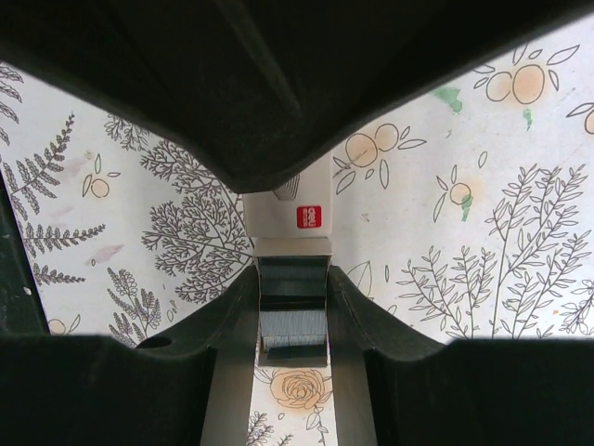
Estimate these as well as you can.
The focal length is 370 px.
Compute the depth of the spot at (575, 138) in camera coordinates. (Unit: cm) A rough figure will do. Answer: 13 cm
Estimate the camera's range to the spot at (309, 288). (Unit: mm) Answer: 139 mm
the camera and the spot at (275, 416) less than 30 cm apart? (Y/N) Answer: Y
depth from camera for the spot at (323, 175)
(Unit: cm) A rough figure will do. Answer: 12 cm
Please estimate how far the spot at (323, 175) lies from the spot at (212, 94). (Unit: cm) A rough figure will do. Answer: 7 cm
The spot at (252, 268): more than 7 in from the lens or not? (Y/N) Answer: N
